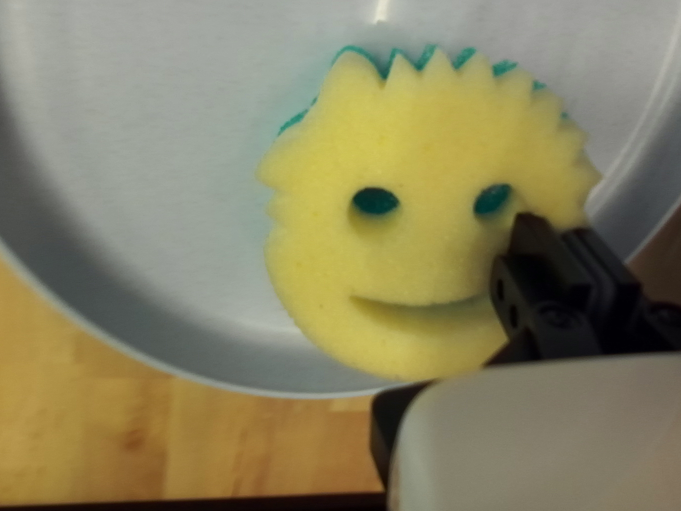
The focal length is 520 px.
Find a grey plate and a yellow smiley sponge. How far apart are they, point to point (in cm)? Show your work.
Grey plate: pixel (102, 107), depth ≈ 15.8 cm
Yellow smiley sponge: pixel (430, 147), depth ≈ 13.9 cm
Gap in the image plane ≈ 9.8 cm
Depth gap = 15.8 - 13.9 = 1.9 cm
Straight-line distance = √(gap in the image plane² + depth gap²) = √(9.8² + 1.9²) = 10.0 cm
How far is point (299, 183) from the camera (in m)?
0.141
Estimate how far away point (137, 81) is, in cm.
15.6
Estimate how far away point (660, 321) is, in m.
0.109
